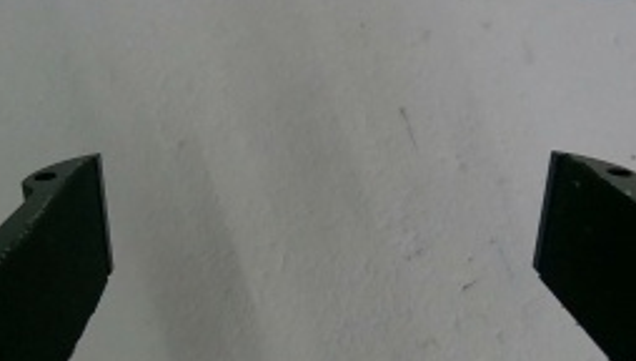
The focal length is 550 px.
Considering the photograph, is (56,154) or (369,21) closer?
(56,154)

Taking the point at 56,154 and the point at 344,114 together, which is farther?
the point at 344,114

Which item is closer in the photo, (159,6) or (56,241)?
(56,241)

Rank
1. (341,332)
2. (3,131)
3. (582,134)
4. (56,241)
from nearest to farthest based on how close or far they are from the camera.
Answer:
(56,241)
(3,131)
(341,332)
(582,134)

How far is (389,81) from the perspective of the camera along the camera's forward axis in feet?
0.58

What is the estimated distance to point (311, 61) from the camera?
172 millimetres

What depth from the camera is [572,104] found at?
19.3 cm

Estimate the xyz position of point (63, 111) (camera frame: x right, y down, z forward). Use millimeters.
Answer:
(-75, -20, 153)

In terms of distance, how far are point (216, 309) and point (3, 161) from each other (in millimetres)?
76

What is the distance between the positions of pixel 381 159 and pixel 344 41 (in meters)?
0.04

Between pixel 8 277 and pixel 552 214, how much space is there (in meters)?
0.09

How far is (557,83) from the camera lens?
19.2 centimetres

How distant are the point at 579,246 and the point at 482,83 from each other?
0.10 metres

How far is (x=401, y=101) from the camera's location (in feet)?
0.59

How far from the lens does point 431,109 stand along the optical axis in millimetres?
181

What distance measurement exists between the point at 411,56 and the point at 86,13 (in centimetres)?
10.4

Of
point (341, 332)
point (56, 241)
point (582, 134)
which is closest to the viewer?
point (56, 241)

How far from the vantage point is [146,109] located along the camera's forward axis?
0.522 feet

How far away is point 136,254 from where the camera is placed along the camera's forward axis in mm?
157

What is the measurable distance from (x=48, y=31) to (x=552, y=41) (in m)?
0.17

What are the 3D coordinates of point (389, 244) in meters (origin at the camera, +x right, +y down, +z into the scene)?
(0.022, 0.020, 0.175)

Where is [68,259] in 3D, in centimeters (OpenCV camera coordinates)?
(-3.9, 1.2, 8.3)

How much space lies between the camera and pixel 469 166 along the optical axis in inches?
7.21
